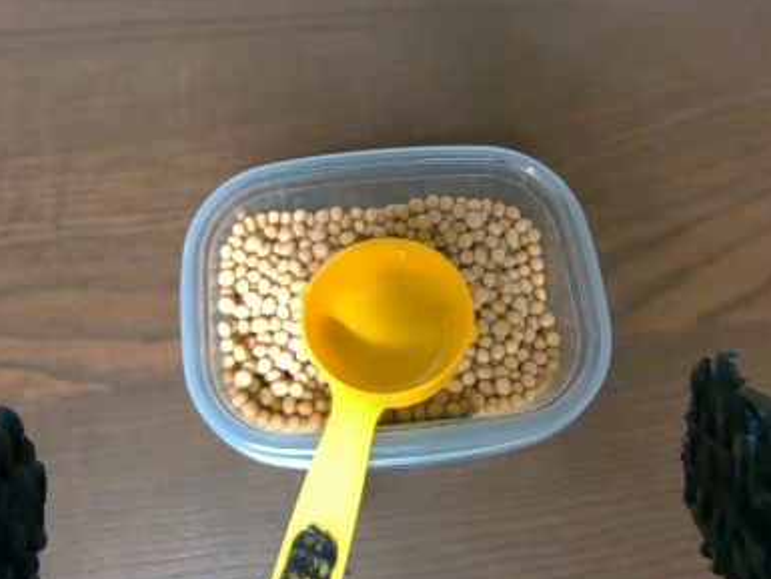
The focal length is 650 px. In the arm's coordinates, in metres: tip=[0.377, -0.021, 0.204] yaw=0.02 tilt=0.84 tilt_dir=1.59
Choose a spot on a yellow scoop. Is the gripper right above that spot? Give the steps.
Yellow scoop: pixel (391, 331)
Where the gripper would land: (341, 487)
Error right in the picture ≈ 0.019 m
Error up in the picture ≈ 0.057 m
Picture right, in the arm's axes = (cos(yaw), sin(yaw)) = (cos(0.02), sin(0.02)) = (1.000, 0.020)
Picture up, in the arm's axes = (-sin(yaw), cos(yaw)) = (-0.020, 1.000)
Move = error right × picture right + error up × picture up = 0.019 × (1.000, 0.020) + 0.057 × (-0.020, 1.000) = (0.018, 0.057) m
Target = tip + move = (0.377, -0.021) + (0.018, 0.057) = (0.395, 0.036) m
Distance to move = √(0.018² + 0.057²) = 0.060 m
Lined up (within 0.02 m)? 0.060 ≥ 0.02, so no
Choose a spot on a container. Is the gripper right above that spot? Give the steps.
Container: pixel (365, 179)
Where the gripper would land: (341, 487)
Error right in the picture ≈ 0.009 m
Error up in the picture ≈ 0.120 m
Picture right, in the arm's axes = (cos(yaw), sin(yaw)) = (cos(0.02), sin(0.02)) = (1.000, 0.020)
Picture up, in the arm's axes = (-sin(yaw), cos(yaw)) = (-0.020, 1.000)
Move = error right × picture right + error up × picture up = 0.009 × (1.000, 0.020) + 0.120 × (-0.020, 1.000) = (0.007, 0.120) m
Target = tip + move = (0.377, -0.021) + (0.007, 0.120) = (0.384, 0.099) m
Distance to move = √(0.007² + 0.120²) = 0.120 m
Lined up (within 0.02 m)? 0.120 ≥ 0.02, so no
